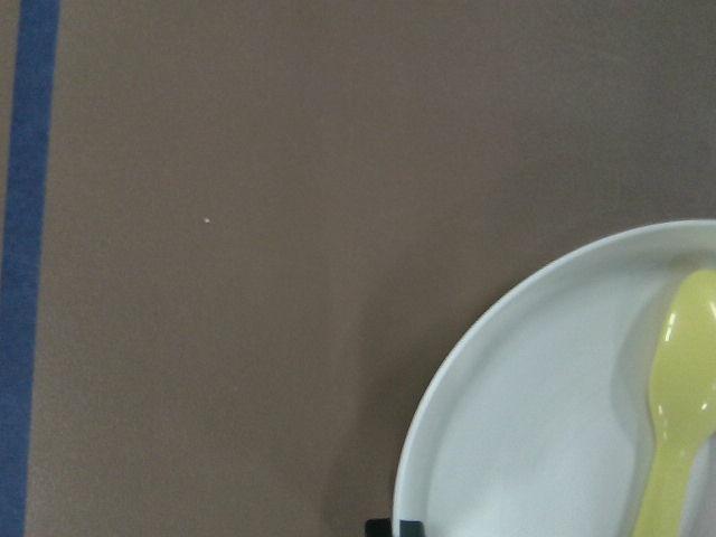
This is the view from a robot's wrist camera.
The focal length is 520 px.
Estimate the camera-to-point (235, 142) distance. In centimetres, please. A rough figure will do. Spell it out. fifteen centimetres
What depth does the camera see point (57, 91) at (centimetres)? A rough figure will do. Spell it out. fourteen centimetres
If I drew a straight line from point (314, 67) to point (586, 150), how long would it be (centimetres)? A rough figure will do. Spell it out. nine centimetres
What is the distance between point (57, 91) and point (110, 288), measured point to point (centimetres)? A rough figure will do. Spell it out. six centimetres
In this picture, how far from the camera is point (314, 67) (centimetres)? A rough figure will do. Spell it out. fifteen centimetres
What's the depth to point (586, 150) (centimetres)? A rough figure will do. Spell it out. seventeen centimetres
